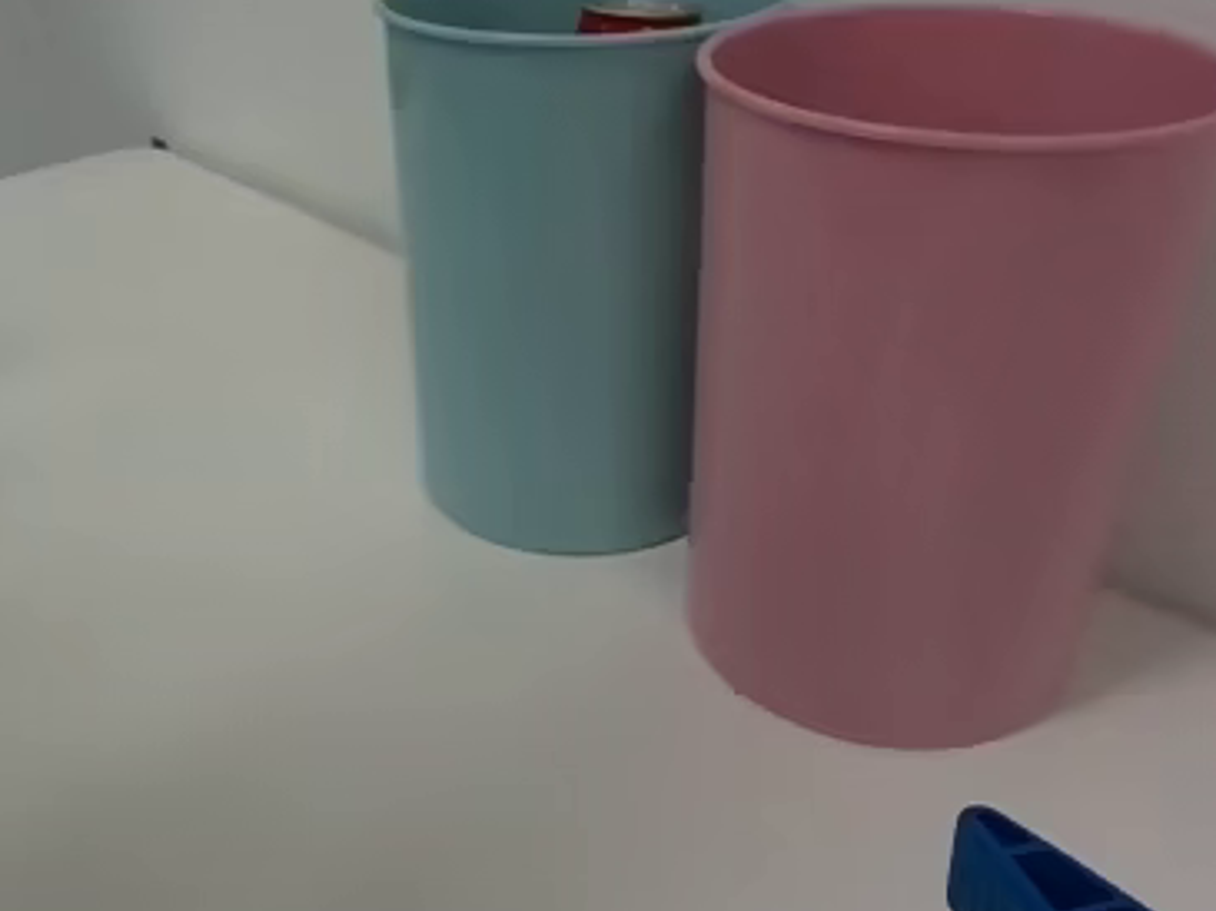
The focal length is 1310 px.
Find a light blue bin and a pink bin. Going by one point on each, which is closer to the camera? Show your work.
Light blue bin: at (553, 287), depth ~ 49.9 cm
Pink bin: at (951, 413), depth ~ 38.8 cm
Comparison: 38.8 < 49.9
Closer to the camera: pink bin
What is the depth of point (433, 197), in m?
0.507
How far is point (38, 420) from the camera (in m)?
0.690
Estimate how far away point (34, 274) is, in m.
0.862
